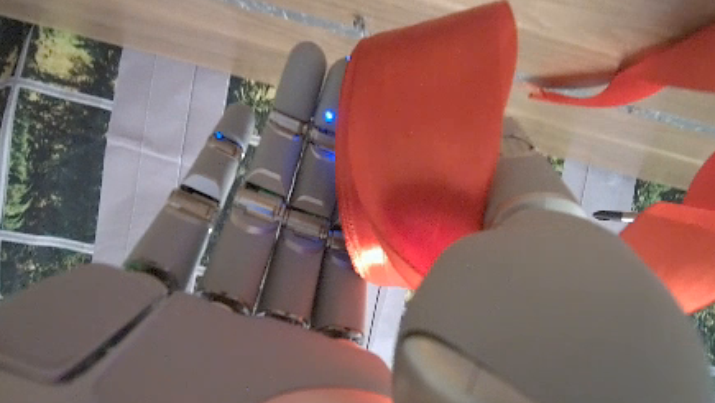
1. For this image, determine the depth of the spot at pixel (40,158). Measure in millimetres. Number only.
500
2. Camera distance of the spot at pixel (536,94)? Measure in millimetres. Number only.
354
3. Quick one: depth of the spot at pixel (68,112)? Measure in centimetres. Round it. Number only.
51
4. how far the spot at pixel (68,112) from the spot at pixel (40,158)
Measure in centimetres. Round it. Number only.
7
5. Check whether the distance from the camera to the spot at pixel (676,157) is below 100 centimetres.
Yes
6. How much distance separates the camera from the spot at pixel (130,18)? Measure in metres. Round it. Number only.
0.40
